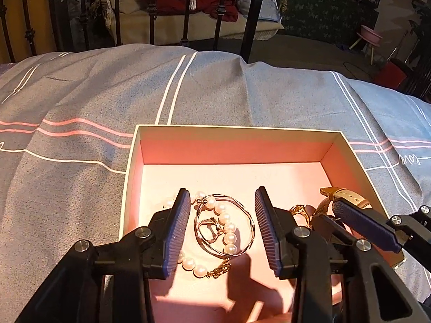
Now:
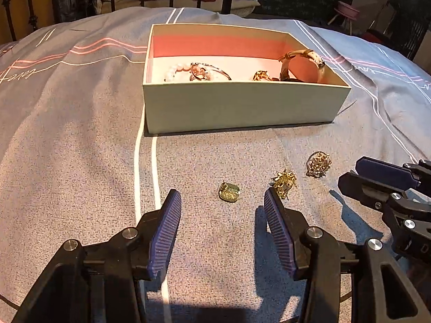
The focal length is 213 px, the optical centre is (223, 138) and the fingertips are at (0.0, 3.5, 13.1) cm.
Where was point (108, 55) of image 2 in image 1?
[81, 155]
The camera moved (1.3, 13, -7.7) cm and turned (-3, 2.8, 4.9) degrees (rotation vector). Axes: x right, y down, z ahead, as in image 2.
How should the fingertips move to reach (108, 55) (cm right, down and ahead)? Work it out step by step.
In image 1: (81, 155)
Lens distortion: too large to triangulate
Depth ~ 24.2 cm
Right of the camera ~ -15.6 cm
Down from the camera ~ -11.2 cm
From the fingertips = (right, down, depth) - fingertips = (-15.6, -11.2, 24.2) - (0.0, 3.5, 13.1) = (-15.6, -14.7, 11.1) cm
Is that point where the fingertips would close? no
